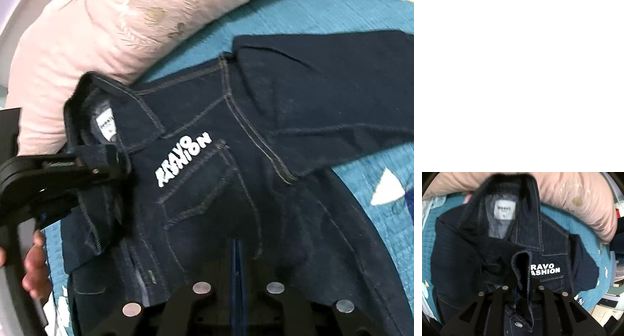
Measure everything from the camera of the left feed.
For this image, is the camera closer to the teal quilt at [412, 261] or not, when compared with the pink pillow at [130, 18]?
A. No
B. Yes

B. Yes

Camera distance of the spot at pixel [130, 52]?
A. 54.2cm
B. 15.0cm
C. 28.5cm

C. 28.5cm

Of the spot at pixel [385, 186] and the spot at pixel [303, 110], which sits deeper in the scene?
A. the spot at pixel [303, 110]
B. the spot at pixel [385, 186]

A. the spot at pixel [303, 110]

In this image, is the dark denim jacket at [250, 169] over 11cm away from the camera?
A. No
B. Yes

B. Yes

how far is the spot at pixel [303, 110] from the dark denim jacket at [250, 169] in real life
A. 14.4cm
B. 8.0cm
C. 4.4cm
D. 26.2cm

B. 8.0cm

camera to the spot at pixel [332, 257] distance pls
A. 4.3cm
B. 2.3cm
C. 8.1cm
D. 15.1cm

D. 15.1cm

